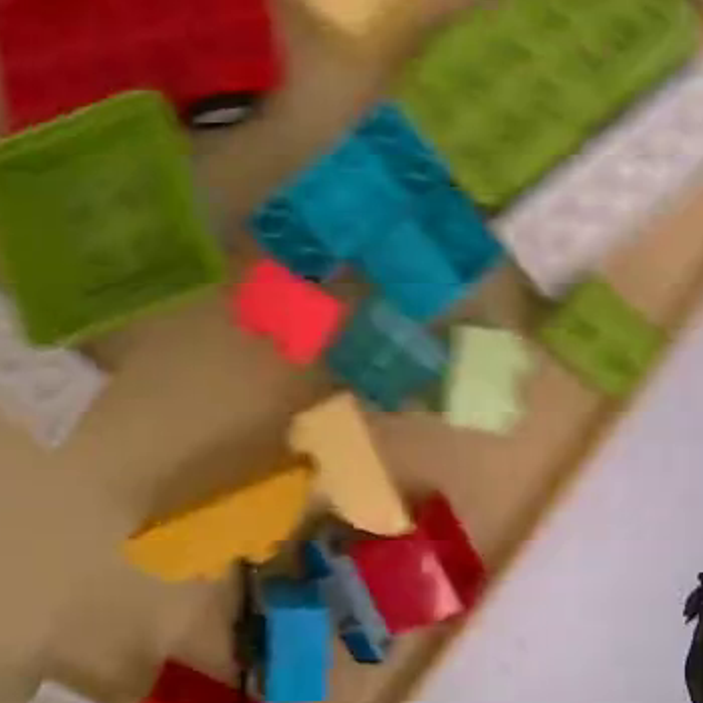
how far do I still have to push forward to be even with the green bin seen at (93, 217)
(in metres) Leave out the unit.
0.166
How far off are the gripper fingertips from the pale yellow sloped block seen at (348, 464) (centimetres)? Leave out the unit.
15.3
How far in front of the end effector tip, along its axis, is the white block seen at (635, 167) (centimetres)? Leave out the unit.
19.0
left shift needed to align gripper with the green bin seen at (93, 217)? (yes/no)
yes
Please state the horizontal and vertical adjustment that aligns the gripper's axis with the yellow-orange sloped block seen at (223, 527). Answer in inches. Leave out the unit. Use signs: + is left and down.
[1.0, 3.4]
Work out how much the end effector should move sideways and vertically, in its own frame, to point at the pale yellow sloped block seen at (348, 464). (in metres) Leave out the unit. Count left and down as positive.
[-0.013, 0.067]
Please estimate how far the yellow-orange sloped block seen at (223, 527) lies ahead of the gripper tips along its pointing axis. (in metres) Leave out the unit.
0.129
